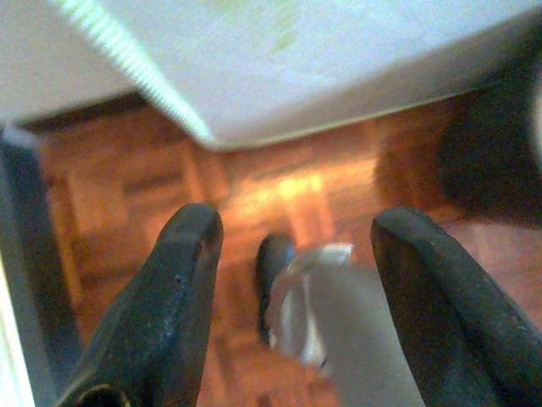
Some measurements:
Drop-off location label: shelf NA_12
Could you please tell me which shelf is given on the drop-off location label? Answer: The label gives the shelf as NA_12.
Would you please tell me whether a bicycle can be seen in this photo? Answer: No, there isn't one.
Depth-wise, which is further back, pixel (x=440, y=21) or the wooden parquet floor at (x=279, y=192)? Answer: the wooden parquet floor at (x=279, y=192)
So how far away from us is pixel (x=209, y=128) in this picture, in centimetres? Answer: 45.0 cm
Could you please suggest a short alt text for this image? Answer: Blurry gripper view above a floor
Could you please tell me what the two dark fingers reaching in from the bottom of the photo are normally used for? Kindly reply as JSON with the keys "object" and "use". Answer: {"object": "gripper fingers", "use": "grasping and holding objects"}
